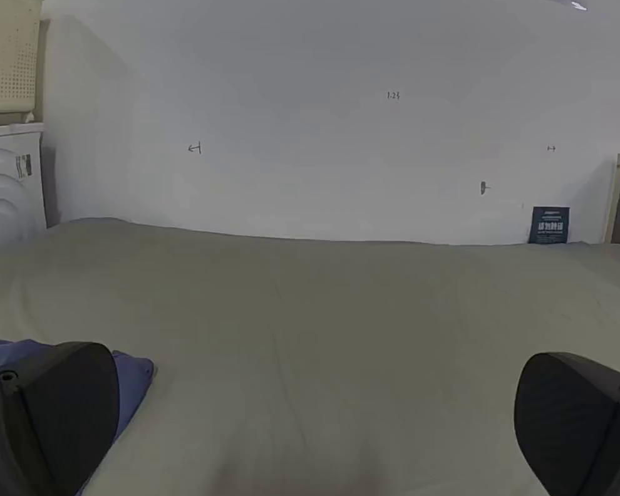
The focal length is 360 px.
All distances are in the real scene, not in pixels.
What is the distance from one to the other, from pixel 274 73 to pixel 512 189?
901mm

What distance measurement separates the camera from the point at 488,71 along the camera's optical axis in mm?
969

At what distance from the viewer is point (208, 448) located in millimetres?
360

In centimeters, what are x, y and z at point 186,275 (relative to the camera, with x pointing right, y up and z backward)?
(-28.3, -6.9, -79.6)

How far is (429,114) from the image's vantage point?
103.1cm

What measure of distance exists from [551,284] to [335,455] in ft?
2.310

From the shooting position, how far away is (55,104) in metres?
1.074

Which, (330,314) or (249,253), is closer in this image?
(330,314)

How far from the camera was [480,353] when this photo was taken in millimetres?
537

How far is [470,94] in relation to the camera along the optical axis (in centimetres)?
100.0

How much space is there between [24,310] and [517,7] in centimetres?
160.9

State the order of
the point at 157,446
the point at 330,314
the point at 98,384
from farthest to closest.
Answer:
the point at 330,314 → the point at 157,446 → the point at 98,384

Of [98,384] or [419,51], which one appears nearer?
[98,384]

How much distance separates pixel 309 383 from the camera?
0.481m

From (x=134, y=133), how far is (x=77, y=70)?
0.366 meters

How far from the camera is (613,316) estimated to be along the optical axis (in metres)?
0.578

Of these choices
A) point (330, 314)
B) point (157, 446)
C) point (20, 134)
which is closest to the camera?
point (157, 446)

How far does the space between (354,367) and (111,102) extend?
3.831 feet

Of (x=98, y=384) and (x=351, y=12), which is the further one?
(x=351, y=12)

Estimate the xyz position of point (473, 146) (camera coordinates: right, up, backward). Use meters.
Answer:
(0.541, 0.322, -1.058)

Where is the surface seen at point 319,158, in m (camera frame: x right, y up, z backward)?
(0.030, 0.283, -1.095)

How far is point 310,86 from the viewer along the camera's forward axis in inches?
40.21

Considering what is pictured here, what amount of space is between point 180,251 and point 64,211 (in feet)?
2.300
